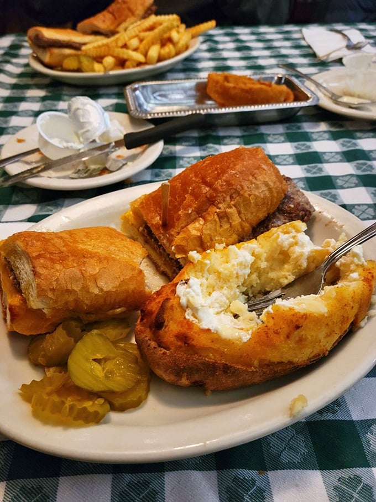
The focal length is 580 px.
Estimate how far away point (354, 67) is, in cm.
67.7
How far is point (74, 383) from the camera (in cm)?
39.0
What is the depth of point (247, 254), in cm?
41.9
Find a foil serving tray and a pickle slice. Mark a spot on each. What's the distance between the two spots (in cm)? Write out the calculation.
Foil serving tray: pixel (202, 102), depth ~ 68.9 cm
Pickle slice: pixel (64, 401), depth ~ 38.1 cm
Difference across the image ~ 29.4 cm
Depth difference = 68.9 - 38.1 = 30.8 cm
Total distance = sqrt(difference across the image**2 + depth difference**2) = sqrt(29.4**2 + 30.8**2) = 42.6 cm
